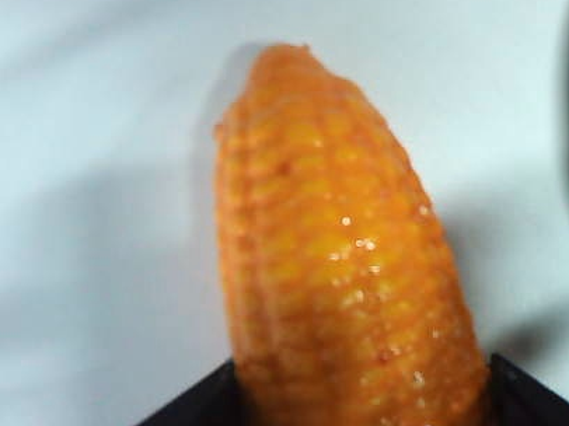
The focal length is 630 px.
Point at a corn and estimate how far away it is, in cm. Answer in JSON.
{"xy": [337, 318], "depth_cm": 10.6}
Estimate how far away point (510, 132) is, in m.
0.15
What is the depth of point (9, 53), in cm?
13.6
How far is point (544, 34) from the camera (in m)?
0.15
